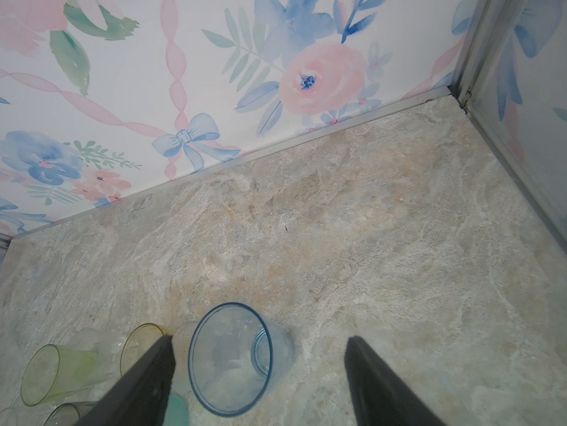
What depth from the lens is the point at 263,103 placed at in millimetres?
435

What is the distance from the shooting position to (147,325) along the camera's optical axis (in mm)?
316

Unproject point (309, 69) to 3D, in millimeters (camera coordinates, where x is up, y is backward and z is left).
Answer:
(222, -400, -41)

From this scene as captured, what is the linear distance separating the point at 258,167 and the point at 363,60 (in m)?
0.247

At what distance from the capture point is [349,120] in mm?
484

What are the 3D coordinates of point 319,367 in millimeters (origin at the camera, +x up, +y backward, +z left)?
(-186, -314, -44)

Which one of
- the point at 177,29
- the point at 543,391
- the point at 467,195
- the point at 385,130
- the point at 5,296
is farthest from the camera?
the point at 5,296

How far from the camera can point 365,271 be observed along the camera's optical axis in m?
0.349

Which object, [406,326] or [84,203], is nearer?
[406,326]

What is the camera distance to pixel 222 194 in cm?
48.4

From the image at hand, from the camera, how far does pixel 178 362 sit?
361 mm

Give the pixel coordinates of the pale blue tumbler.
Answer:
[233, 359]

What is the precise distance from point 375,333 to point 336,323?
0.156 ft

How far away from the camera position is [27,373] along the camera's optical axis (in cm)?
34.2

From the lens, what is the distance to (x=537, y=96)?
0.352 meters

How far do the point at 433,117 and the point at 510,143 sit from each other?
0.391 ft

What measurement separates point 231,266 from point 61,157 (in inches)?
16.28

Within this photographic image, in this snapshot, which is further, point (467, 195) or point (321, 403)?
point (467, 195)
